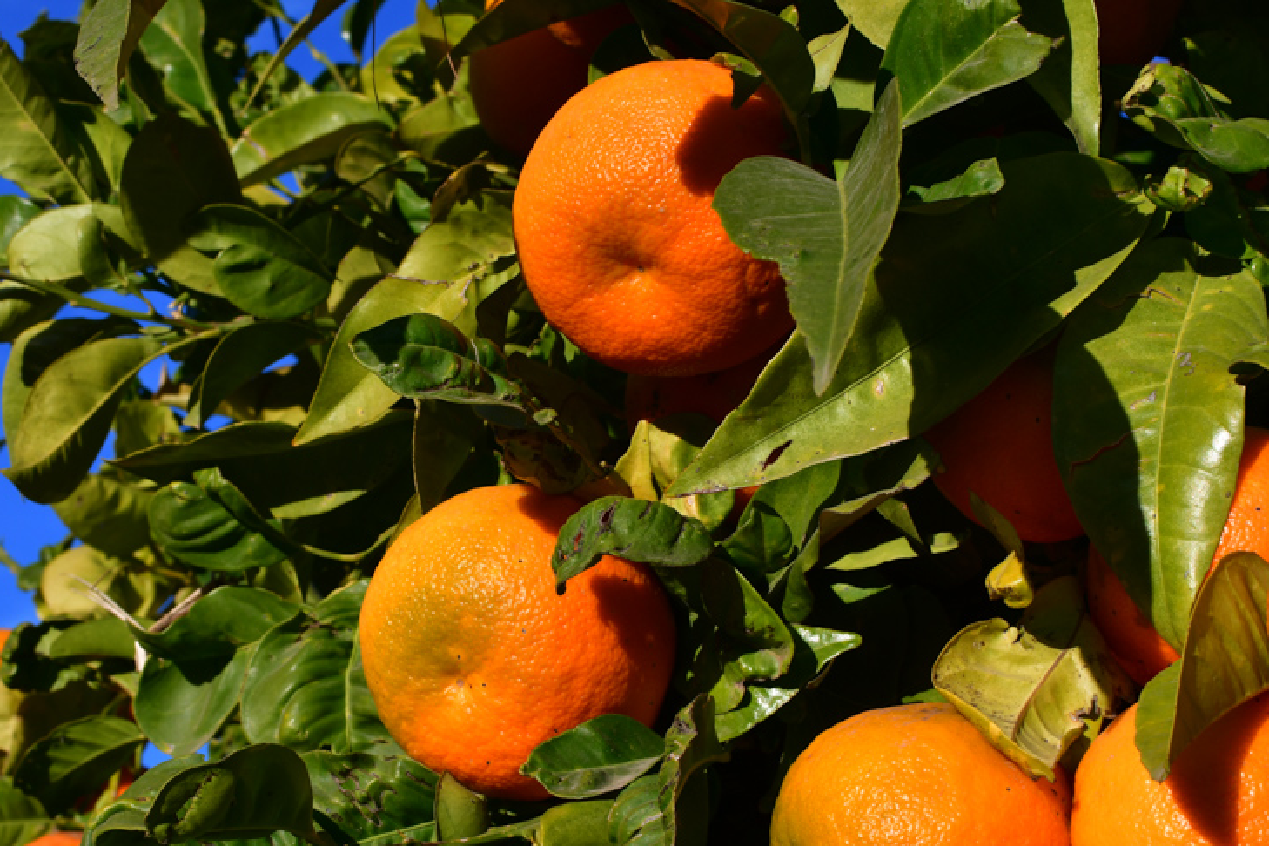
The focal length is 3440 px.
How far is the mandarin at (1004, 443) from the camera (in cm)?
73.8
